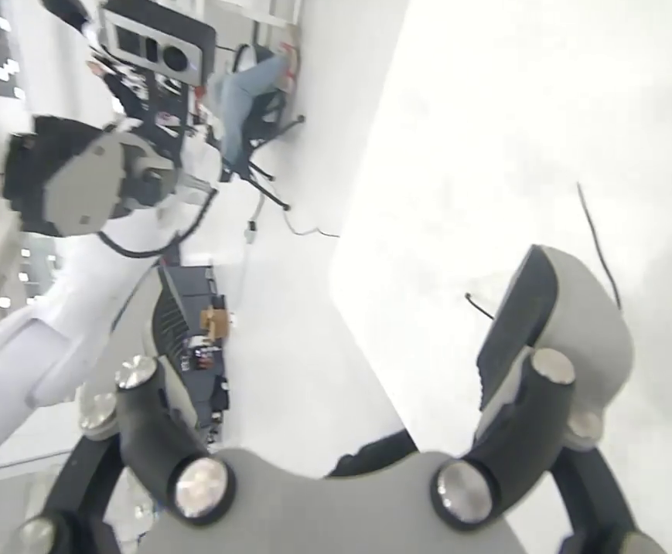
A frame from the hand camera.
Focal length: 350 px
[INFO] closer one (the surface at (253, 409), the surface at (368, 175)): the surface at (368, 175)
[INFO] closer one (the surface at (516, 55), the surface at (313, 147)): the surface at (516, 55)
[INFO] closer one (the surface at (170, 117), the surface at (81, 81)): the surface at (170, 117)
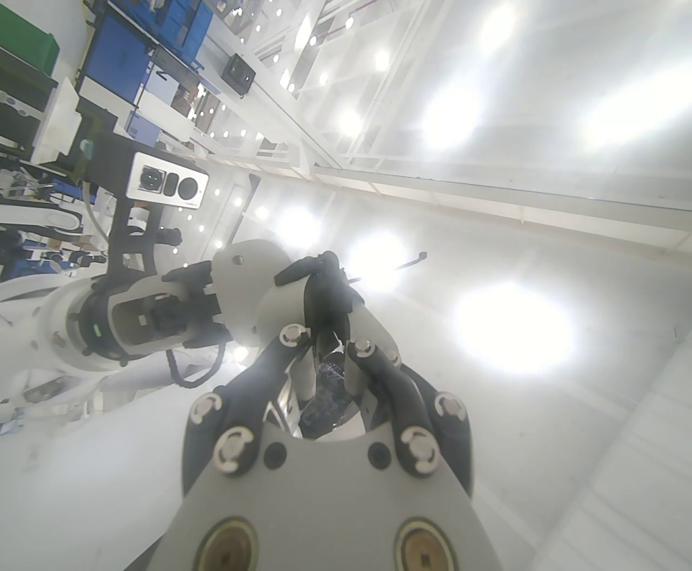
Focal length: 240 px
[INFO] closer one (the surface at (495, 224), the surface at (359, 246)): the surface at (495, 224)
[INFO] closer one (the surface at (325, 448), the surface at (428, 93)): the surface at (325, 448)
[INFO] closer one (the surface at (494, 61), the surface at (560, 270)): the surface at (560, 270)
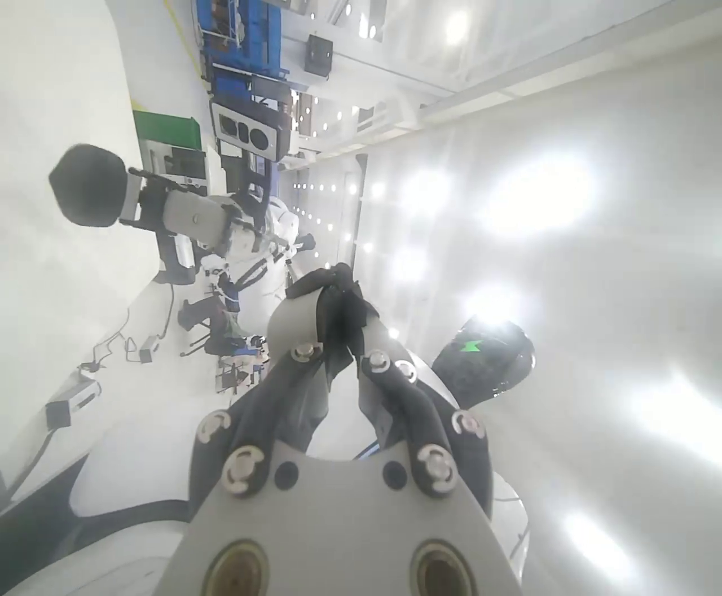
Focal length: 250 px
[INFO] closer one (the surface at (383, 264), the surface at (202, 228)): the surface at (202, 228)
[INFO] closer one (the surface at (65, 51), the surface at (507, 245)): the surface at (65, 51)
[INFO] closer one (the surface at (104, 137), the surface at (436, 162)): the surface at (104, 137)
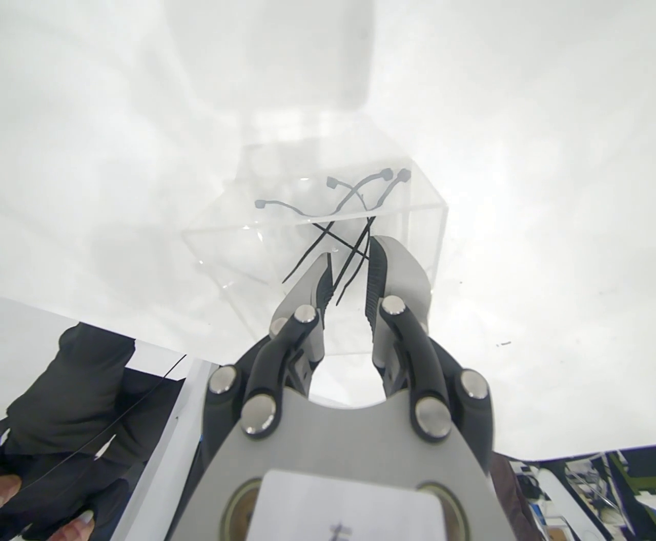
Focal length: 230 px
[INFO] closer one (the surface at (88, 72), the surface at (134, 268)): the surface at (88, 72)
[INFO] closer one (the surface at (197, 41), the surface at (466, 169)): the surface at (197, 41)
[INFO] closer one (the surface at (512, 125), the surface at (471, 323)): the surface at (512, 125)
